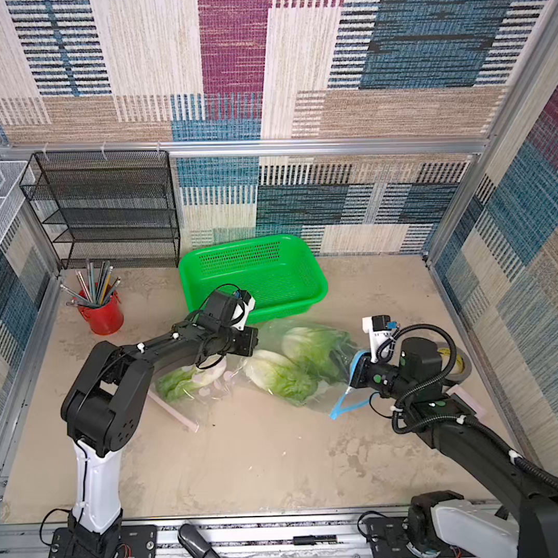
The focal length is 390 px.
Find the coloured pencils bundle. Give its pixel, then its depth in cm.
(102, 290), 102.3 cm
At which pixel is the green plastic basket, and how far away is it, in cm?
(277, 274), 119.0 cm
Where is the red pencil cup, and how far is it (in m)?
(106, 319), 1.060 m
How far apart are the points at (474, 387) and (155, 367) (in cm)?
81.0
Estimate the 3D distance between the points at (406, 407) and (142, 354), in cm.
45.0
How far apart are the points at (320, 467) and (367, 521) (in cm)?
12.7
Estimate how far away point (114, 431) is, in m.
0.51
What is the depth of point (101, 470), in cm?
56.0
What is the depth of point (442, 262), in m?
1.22
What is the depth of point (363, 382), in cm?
76.5
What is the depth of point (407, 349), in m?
0.67
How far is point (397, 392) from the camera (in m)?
0.71
